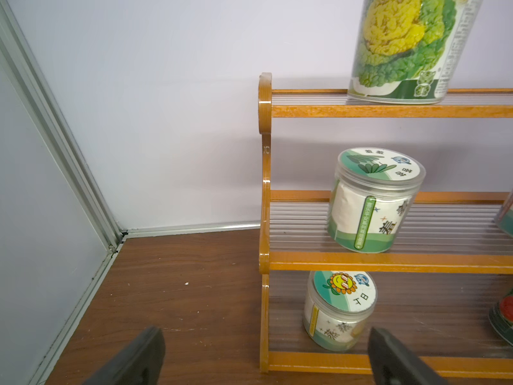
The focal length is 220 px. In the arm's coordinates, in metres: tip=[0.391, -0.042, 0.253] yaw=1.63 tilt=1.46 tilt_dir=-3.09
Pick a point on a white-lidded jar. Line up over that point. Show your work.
White-lidded jar: at (379, 176)
Where the gripper would land: below the picture
Gap right in the picture ≈ 0.109 m
Gap up in the picture ≈ 0.133 m
Picture right, in the arm's axes = (cos(yaw), sin(yaw)) = (cos(1.63), sin(1.63)) = (-0.059, 0.998)
Picture up, in the arm's axes = (-sin(yaw), cos(yaw)) = (-0.998, -0.059)
Move = gap right · picture right + gap up · picture up = 0.109 · (-0.059, 0.998) + 0.133 · (-0.998, -0.059) = (-0.139, 0.101) m
Target = tip + move = (0.391, -0.042) + (-0.139, 0.101) = (0.252, 0.059) m
Length of the move = √((-0.139)² + 0.101²) = 0.172 m
Lined up to begin with (within 0.02 m)? 0.172 ≥ 0.02, so no
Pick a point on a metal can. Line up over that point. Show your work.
Metal can: at (413, 33)
Where the gripper would land: below the picture
Gap right in the picture ≈ 0.110 m
Gap up in the picture ≈ 0.145 m
Picture right, in the arm's axes = (cos(yaw), sin(yaw)) = (cos(1.63), sin(1.63)) = (-0.059, 0.998)
Picture up, in the arm's axes = (-sin(yaw), cos(yaw)) = (-0.998, -0.059)
Move = gap right · picture right + gap up · picture up = 0.110 · (-0.059, 0.998) + 0.145 · (-0.998, -0.059) = (-0.151, 0.101) m
Target = tip + move = (0.391, -0.042) + (-0.151, 0.101) = (0.240, 0.059) m
Length of the move = √((-0.151)² + 0.101²) = 0.182 m
Lined up to begin with (within 0.02 m)? 0.182 ≥ 0.02, so no
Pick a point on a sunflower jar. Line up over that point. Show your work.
Sunflower jar: at (342, 295)
Where the gripper would land: below the picture
Gap right in the picture ≈ 0.096 m
Gap up in the picture ≈ 0.112 m
Picture right, in the arm's axes = (cos(yaw), sin(yaw)) = (cos(1.63), sin(1.63)) = (-0.059, 0.998)
Picture up, in the arm's axes = (-sin(yaw), cos(yaw)) = (-0.998, -0.059)
Move = gap right · picture right + gap up · picture up = 0.096 · (-0.059, 0.998) + 0.112 · (-0.998, -0.059) = (-0.117, 0.089) m
Target = tip + move = (0.391, -0.042) + (-0.117, 0.089) = (0.274, 0.047) m
Length of the move = √((-0.117)² + 0.089²) = 0.147 m
Lined up to begin with (within 0.02 m)? 0.147 ≥ 0.02, so no
